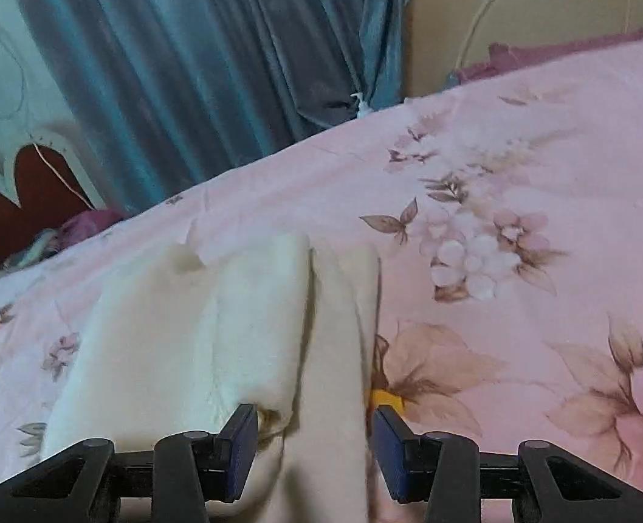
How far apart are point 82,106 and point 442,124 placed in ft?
4.932

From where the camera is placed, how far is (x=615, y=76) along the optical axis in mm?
418

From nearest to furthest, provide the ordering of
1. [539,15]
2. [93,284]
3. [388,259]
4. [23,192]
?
[388,259], [93,284], [539,15], [23,192]

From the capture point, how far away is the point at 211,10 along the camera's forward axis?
128.6 cm

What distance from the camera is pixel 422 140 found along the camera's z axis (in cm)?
43.9

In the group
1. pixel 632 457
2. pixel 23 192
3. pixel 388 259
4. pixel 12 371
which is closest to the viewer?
pixel 632 457

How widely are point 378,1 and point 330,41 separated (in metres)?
0.217

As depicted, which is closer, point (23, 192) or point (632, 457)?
point (632, 457)

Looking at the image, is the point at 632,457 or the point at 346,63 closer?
the point at 632,457

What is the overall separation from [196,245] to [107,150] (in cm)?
139.1

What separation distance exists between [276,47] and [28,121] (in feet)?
3.432

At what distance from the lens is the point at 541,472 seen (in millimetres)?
71

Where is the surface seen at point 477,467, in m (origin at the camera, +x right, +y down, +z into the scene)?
(0.030, 0.039, 0.077)

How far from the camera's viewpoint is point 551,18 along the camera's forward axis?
1334mm

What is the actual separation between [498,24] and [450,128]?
1270mm

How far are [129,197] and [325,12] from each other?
1013 millimetres

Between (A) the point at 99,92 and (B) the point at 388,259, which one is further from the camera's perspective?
(A) the point at 99,92

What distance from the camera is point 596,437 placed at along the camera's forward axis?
158mm

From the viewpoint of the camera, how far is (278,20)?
136.0cm

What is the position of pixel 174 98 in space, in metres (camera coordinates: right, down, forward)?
(-0.515, -0.587, 1.482)

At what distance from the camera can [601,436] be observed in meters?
0.157

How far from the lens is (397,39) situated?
1.359 m

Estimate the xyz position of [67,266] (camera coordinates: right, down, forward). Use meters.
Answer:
(-0.334, 0.001, 0.535)
